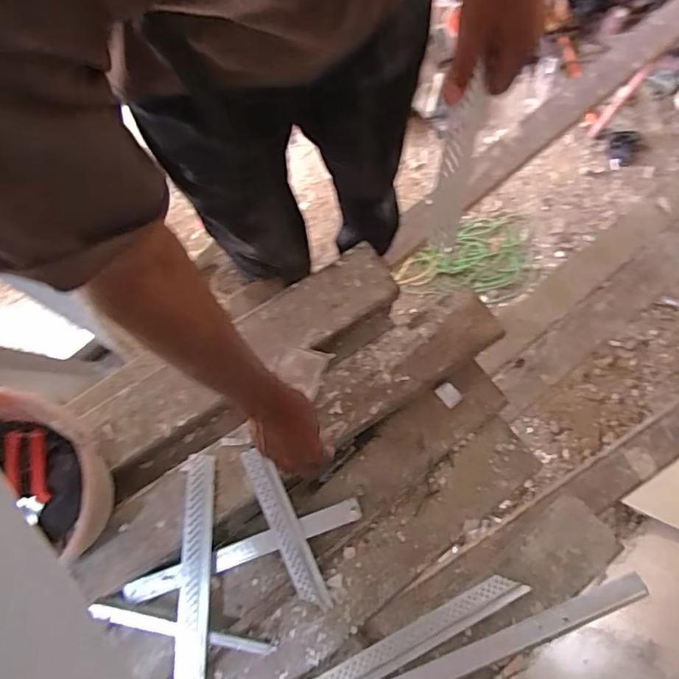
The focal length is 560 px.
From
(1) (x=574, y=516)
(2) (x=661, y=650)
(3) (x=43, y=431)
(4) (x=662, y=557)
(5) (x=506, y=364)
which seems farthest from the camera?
(4) (x=662, y=557)

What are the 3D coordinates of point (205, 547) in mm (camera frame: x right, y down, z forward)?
(-182, 282, 756)

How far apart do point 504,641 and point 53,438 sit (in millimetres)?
650

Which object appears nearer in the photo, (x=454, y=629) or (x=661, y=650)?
(x=454, y=629)

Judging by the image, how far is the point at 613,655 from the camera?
1812 millimetres

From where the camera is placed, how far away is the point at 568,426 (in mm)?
2629

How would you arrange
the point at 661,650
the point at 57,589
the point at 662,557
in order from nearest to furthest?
the point at 57,589 < the point at 661,650 < the point at 662,557

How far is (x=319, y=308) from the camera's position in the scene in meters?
0.84

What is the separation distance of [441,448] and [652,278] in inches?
33.69

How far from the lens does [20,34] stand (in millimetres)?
189

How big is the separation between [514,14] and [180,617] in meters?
0.77

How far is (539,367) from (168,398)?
842mm

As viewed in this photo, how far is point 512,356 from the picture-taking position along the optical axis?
1.30 meters

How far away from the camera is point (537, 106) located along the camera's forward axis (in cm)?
147.9

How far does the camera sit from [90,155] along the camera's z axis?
0.28m

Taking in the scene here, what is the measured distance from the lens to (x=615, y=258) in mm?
1349

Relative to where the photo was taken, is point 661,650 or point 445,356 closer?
point 445,356

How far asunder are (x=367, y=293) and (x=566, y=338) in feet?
2.13

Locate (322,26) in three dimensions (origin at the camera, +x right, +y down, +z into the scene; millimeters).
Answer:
(-15, -266, 475)

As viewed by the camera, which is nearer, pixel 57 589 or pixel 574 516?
pixel 57 589

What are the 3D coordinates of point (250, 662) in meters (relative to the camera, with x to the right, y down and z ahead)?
(-0.122, 0.441, 0.763)

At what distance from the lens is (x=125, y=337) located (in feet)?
3.44

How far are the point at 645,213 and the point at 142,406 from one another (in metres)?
1.25
